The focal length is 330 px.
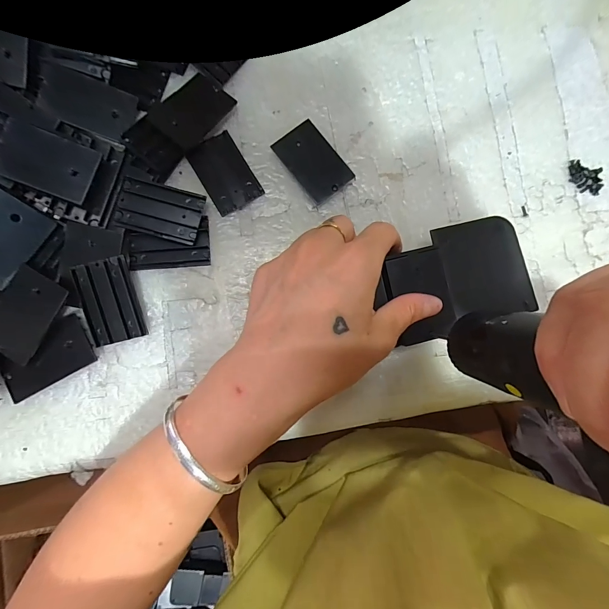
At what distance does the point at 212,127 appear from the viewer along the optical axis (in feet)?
0.79

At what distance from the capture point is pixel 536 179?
0.26m

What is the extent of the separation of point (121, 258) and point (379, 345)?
0.17m

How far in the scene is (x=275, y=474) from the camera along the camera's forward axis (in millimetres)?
330

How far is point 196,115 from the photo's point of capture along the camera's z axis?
23.6 centimetres

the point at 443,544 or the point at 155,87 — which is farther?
the point at 155,87

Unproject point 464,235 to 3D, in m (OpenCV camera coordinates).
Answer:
(0.108, -0.047, 0.225)

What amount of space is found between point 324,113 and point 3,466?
0.33 metres

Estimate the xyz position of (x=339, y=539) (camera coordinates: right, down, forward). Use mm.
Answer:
(20, 136, 192)

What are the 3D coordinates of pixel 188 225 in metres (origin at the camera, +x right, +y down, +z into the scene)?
(-0.079, -0.054, 0.226)

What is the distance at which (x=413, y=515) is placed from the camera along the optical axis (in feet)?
0.60

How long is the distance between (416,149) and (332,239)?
0.13 m

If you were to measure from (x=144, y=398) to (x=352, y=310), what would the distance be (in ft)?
0.52

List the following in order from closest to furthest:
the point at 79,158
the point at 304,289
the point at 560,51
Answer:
the point at 304,289 → the point at 79,158 → the point at 560,51

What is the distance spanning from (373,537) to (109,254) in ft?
0.76

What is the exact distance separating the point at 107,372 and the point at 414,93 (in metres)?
0.31

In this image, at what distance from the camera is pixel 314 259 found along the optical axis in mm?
170

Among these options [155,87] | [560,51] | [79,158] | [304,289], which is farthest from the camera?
[560,51]

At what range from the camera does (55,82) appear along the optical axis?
0.719ft

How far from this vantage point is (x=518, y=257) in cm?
22.9

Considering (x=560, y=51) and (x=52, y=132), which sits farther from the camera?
(x=560, y=51)

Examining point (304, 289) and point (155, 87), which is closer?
point (304, 289)

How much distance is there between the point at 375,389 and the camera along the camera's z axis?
0.24 metres
